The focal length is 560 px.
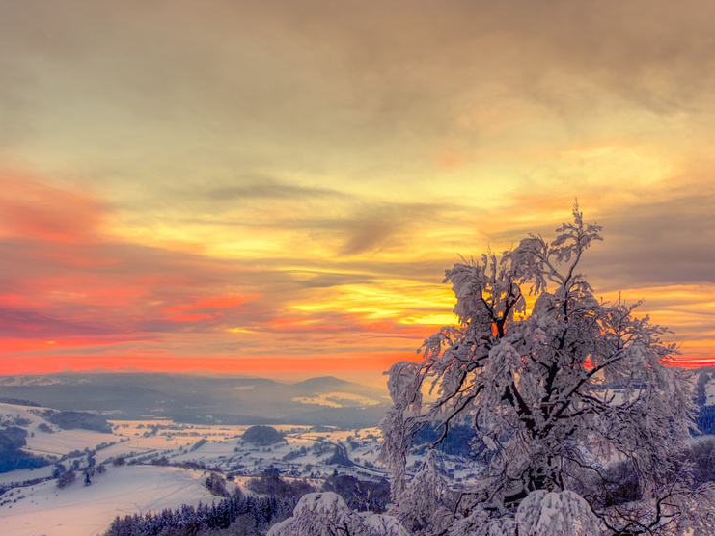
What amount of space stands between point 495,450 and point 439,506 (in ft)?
4.28

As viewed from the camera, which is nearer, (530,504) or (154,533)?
(530,504)

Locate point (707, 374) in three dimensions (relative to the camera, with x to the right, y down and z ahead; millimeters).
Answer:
(5854, 1848, 7947)

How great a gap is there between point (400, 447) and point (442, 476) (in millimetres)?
851

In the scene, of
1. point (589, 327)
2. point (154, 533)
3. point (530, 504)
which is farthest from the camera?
point (154, 533)

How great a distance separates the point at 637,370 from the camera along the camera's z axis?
763 cm

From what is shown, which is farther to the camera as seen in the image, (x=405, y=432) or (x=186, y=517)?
(x=186, y=517)

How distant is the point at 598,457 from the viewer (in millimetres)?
8659

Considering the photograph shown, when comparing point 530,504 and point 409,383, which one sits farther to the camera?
point 409,383

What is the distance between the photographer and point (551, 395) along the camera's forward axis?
332 inches

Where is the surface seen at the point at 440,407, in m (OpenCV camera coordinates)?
(1.54, 2.44, 9.25)

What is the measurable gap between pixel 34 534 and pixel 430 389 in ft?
286

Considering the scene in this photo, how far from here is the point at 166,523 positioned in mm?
74201

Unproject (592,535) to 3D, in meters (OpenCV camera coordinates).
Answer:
(3.01, 3.46, 6.32)

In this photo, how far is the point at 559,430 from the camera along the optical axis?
8.27 meters

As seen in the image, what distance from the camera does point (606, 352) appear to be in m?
8.14

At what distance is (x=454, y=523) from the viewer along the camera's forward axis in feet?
26.9

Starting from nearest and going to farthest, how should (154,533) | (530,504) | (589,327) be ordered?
(530,504) → (589,327) → (154,533)

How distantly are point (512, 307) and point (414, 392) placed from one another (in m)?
2.22

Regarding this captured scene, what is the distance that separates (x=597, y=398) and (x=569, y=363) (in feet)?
2.44

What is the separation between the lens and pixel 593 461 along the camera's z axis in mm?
8526

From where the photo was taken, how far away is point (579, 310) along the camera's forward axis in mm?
8247

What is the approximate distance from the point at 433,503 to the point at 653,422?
153 inches
